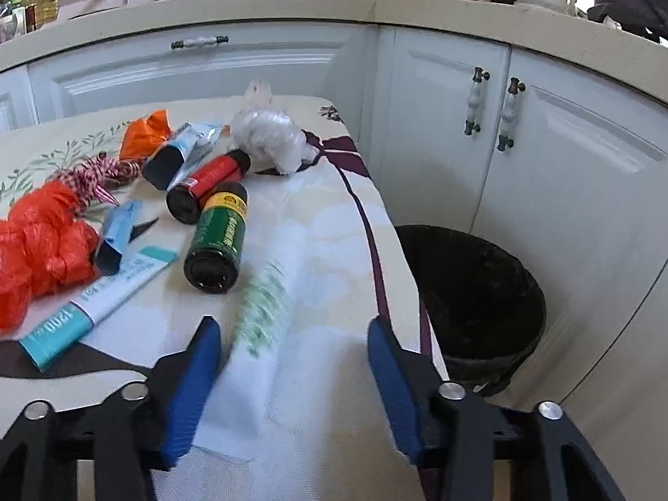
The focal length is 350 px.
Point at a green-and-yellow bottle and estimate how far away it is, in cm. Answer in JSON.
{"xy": [219, 238], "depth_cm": 14.3}
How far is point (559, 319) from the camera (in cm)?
40.3
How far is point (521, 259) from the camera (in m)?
0.473
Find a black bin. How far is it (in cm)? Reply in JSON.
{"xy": [474, 297], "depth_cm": 49.5}
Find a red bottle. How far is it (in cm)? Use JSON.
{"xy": [206, 182], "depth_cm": 19.2}
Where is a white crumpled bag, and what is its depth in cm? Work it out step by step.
Location: (269, 139)
Edges: (243, 151), (289, 116)
Size in the image = √((289 − 243)² + (151 − 116)²) = 58 px
True size ≈ 3.8 cm
Distance from the camera = focal length × true size / size in the image = 350 × 3.8 / 58 = 22.9 cm
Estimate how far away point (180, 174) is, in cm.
21.8
